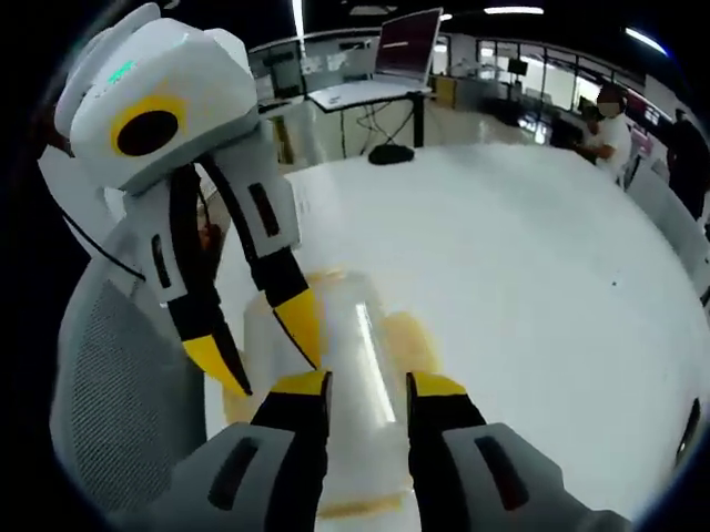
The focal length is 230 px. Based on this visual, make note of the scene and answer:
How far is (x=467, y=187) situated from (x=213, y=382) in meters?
0.486

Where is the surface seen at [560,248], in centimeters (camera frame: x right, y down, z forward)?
(30.2, -3.3, 26.9)

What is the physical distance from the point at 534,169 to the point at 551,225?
0.834 ft

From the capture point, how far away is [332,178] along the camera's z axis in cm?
44.2

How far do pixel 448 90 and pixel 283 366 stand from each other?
5180 millimetres

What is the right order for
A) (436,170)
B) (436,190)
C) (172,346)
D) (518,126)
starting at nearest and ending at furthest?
(172,346), (436,190), (436,170), (518,126)

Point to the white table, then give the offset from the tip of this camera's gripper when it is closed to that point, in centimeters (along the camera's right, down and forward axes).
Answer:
[521, 289], offset (17.7, -3.1, 10.8)

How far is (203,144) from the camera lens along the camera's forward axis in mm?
70

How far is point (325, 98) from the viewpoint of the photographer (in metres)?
0.489

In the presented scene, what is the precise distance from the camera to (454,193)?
371mm

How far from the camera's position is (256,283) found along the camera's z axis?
105mm

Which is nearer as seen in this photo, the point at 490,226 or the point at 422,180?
the point at 490,226

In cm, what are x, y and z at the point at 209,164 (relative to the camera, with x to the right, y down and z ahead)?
(-7.4, -5.0, 8.6)

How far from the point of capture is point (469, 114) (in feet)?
11.316

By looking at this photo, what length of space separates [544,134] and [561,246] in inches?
179.20

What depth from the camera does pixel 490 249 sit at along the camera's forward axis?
28.1cm

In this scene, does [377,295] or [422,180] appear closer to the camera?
[377,295]

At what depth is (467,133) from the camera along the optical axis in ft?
8.611

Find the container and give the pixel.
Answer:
(354, 354)
